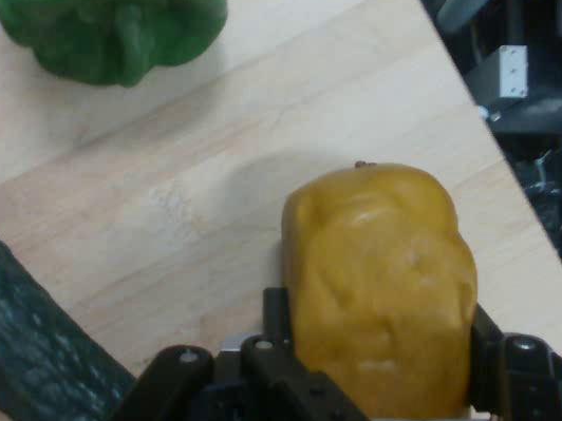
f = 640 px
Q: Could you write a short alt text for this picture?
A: A black gripper holds a yellowish-brown, lumpy object above a pale wooden surface, with a green object and a dark green one nearby.
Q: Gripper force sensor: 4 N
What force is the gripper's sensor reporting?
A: The gripper's force sensor is reporting 4 N.
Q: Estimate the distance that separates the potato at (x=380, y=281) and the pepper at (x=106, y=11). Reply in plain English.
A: Roughly 4.3in.
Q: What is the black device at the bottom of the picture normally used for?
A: It is a gripper, normally used for grasping and holding objects.
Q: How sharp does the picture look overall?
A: Slightly soft and grainy
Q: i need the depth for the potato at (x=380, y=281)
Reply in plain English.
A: Roughly 6.4in from the viewpoint.
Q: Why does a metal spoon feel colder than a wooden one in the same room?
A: Metal conducts heat away from your hand faster than wood does, so it feels colder.
